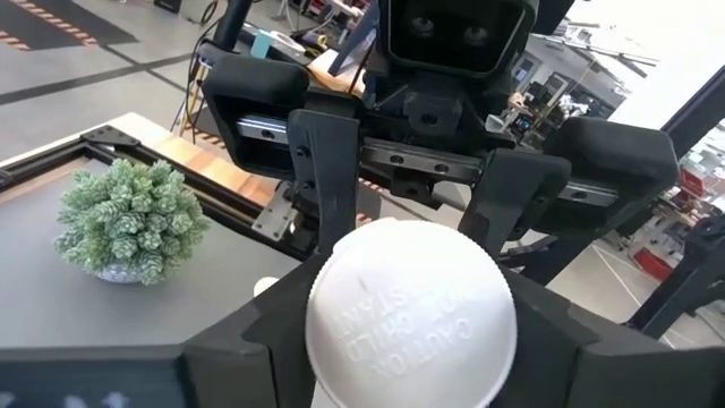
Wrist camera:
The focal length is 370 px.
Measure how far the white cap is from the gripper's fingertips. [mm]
37 mm.
